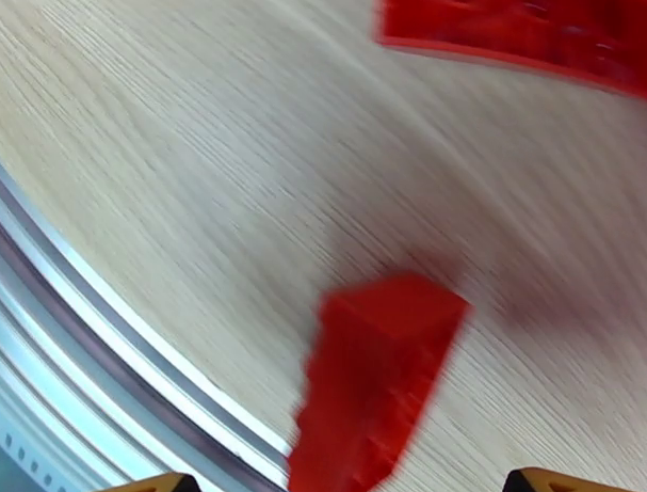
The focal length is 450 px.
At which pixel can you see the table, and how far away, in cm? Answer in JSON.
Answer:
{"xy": [172, 100], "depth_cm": 10.9}

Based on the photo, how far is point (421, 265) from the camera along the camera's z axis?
0.363ft

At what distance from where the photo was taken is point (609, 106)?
88 mm

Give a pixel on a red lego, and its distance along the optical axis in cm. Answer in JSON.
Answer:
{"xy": [374, 389], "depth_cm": 8.8}

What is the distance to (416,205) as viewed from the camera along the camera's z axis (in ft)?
0.349

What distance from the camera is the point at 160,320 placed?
0.133 m

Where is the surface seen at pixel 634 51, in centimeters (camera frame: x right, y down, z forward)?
(6.0, -4.0, 6.5)

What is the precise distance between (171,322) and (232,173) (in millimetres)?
52

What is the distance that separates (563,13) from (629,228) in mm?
60

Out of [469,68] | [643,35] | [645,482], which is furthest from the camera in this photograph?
[645,482]

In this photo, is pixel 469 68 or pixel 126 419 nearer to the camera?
pixel 469 68

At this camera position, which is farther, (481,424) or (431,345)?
(481,424)

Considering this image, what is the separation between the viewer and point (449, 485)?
13.4 centimetres

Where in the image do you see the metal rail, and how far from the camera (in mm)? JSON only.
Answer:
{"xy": [12, 283], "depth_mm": 146}

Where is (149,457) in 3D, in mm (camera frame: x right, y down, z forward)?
(-74, 86, 160)

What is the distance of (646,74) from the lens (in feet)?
0.214

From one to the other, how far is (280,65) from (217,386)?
98 mm

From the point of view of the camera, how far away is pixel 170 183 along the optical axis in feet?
0.383

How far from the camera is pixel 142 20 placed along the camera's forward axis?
0.103 m

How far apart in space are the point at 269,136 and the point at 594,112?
0.080m
